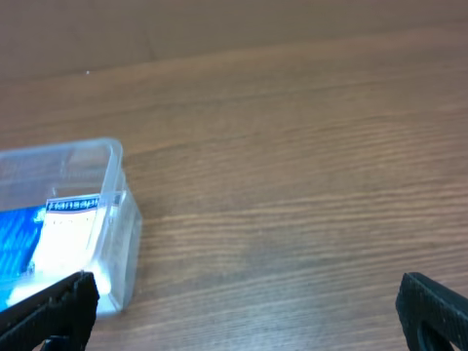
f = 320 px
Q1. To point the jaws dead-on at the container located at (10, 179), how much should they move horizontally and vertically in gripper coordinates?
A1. 22.2 centimeters left, then 5.7 centimeters down

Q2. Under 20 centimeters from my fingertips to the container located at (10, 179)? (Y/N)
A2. N

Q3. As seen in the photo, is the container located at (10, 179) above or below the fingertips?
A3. above

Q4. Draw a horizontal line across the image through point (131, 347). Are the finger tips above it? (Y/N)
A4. Y

